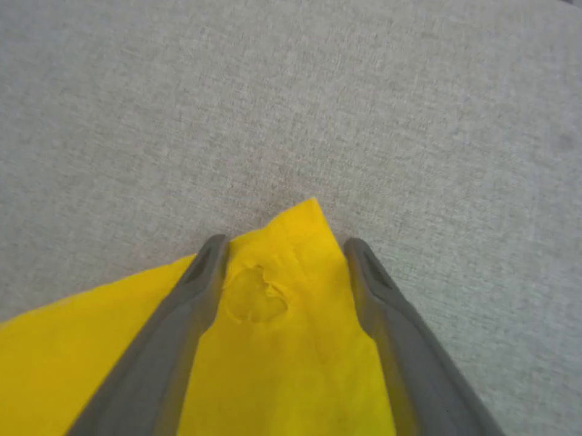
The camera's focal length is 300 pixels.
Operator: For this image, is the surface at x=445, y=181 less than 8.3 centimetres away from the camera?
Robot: No
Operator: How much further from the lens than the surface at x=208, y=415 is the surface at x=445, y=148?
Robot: Depth difference is 2.3 centimetres.
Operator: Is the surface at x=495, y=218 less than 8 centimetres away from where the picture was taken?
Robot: No
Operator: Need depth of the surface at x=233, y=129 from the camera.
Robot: Roughly 11.6 centimetres from the viewpoint.
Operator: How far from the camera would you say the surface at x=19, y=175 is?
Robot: 10.6 centimetres from the camera.
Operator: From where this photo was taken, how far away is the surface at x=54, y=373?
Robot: Estimated at 9.6 centimetres.
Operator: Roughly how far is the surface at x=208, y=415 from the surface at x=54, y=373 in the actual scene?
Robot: Looks like 5.5 centimetres.
